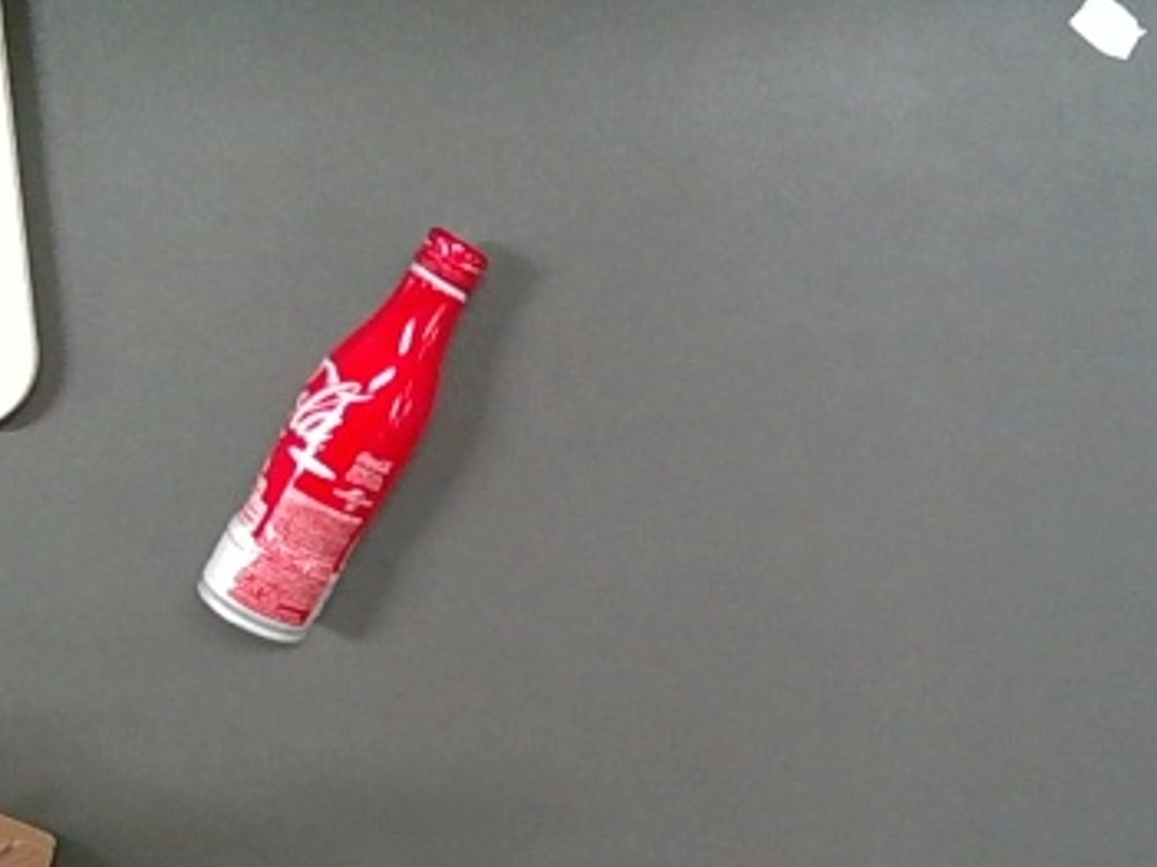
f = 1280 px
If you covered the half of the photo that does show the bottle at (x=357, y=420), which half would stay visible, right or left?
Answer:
right
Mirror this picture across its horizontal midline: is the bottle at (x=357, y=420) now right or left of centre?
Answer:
left
